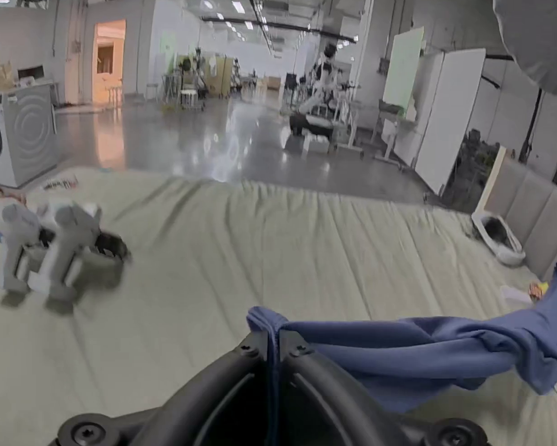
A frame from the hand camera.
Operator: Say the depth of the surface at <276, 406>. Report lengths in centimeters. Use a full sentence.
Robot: Relative to the camera, the surface at <276, 406> sits at a depth of 8.5 cm.
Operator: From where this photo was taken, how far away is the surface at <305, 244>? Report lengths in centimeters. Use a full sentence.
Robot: The surface at <305, 244> lies at roughly 66.4 cm from the camera.
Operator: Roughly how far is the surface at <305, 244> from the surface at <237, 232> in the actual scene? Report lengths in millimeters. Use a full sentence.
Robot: The estimated distance from the surface at <237, 232> to the surface at <305, 244> is 180 mm.
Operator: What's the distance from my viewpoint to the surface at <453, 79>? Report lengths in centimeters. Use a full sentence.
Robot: From the viewpoint of this photo, the surface at <453, 79> is 227.7 cm away.
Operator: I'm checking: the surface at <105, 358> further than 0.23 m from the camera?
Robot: Yes.
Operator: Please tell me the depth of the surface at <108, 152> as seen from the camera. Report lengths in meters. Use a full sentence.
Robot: From the viewpoint of this photo, the surface at <108, 152> is 2.523 m away.
